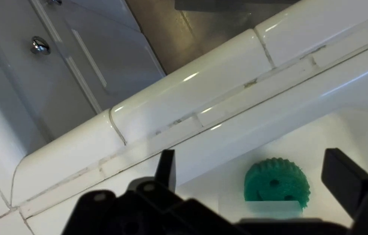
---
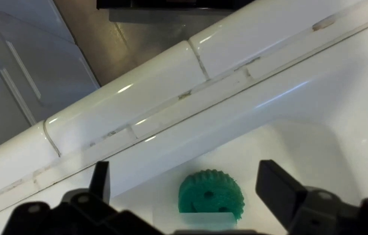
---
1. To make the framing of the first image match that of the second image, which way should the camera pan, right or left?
right
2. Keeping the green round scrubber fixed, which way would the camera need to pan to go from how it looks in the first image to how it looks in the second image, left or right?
right
